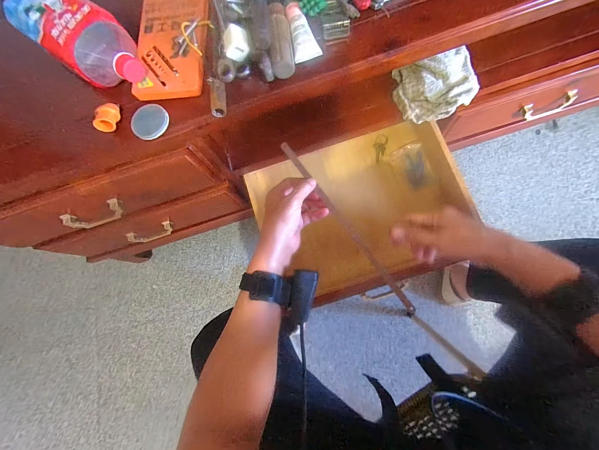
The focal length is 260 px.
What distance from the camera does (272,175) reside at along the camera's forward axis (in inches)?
27.20

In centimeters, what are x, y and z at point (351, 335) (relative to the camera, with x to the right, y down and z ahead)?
(15.5, 32.7, 78.2)

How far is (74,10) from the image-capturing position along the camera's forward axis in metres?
0.34

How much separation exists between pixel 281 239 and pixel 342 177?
0.36 meters

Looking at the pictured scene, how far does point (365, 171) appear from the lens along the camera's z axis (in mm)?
655

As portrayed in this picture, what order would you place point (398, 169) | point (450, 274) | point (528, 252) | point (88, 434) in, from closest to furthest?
point (528, 252), point (398, 169), point (450, 274), point (88, 434)

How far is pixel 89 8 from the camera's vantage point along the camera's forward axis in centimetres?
34.5

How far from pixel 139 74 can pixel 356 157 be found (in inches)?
18.45

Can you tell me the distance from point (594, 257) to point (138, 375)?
1.11 m

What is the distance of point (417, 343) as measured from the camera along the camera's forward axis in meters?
0.75

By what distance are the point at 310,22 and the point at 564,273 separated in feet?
1.44

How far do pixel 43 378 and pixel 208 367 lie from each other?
3.028 feet

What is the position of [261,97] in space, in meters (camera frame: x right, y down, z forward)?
(-0.059, -0.196, 0.405)

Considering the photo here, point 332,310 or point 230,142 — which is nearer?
point 230,142

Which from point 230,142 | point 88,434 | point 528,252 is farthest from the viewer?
point 88,434

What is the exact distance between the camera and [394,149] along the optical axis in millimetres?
650

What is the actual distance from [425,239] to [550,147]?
83.9 centimetres

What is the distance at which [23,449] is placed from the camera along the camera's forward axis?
78.9cm

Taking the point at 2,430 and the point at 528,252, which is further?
the point at 2,430

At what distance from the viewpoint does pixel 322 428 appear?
0.39m

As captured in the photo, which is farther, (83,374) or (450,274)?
(83,374)

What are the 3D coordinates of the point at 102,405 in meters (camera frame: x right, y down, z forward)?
(-0.602, 0.550, 0.803)

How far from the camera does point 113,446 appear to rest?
0.77m
